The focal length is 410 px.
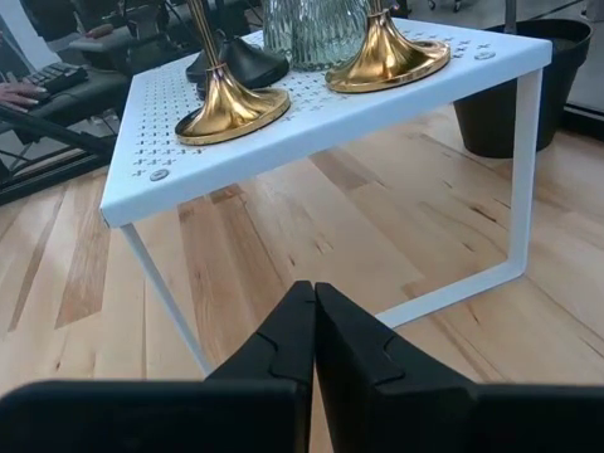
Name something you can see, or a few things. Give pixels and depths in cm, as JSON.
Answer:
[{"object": "gold bases", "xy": [234, 112], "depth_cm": 19.3}]

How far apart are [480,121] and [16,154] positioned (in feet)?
2.725

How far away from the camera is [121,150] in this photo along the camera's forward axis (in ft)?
0.740

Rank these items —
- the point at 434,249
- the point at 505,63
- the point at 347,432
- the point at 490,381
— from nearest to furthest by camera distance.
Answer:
1. the point at 347,432
2. the point at 505,63
3. the point at 490,381
4. the point at 434,249

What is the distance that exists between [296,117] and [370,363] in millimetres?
148

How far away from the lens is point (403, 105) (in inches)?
7.20

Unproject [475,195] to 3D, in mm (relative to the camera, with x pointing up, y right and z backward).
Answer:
(28, 155, -377)

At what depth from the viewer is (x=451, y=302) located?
0.287m

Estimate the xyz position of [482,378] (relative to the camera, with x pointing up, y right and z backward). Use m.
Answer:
(-0.087, 0.103, -0.239)

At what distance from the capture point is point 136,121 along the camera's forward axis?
0.280m

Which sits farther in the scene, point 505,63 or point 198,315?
point 198,315

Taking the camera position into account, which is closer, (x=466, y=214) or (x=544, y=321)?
(x=544, y=321)

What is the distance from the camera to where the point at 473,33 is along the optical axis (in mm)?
244

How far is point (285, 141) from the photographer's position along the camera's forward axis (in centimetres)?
17.2

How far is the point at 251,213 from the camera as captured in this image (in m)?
0.448

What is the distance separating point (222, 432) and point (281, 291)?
0.305m

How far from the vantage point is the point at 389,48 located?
19.7 cm

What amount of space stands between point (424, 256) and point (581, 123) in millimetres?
225
